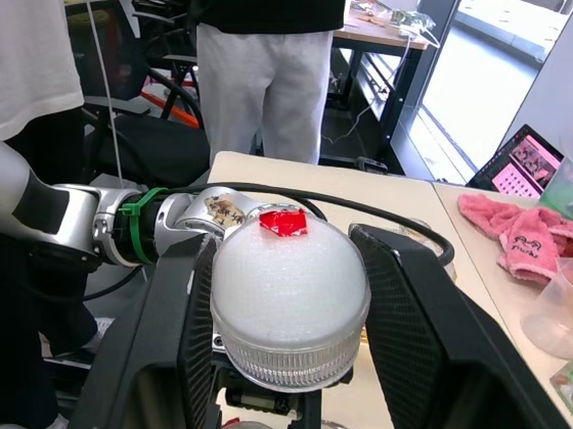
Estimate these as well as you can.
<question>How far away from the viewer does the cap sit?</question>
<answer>3.2 inches</answer>
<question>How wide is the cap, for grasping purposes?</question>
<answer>1.3 inches</answer>
